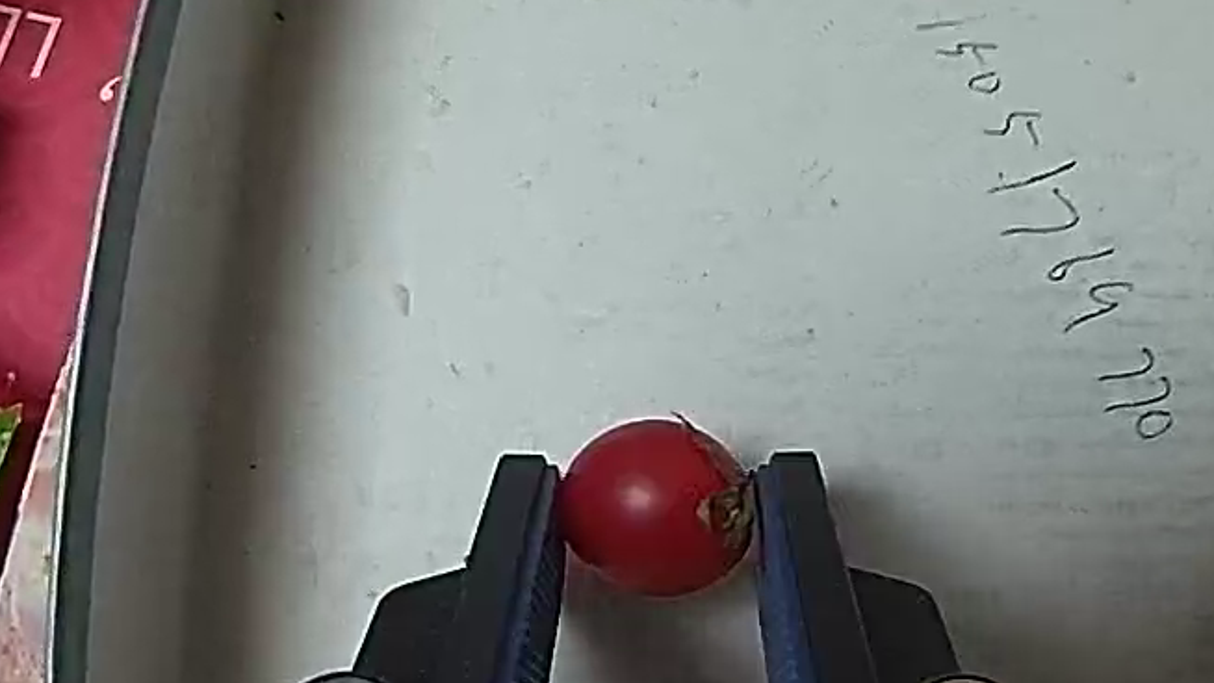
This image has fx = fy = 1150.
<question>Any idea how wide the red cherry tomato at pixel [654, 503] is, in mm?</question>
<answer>20 millimetres</answer>
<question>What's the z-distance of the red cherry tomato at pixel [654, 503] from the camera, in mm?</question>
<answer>113 millimetres</answer>
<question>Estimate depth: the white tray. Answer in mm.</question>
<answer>150 millimetres</answer>
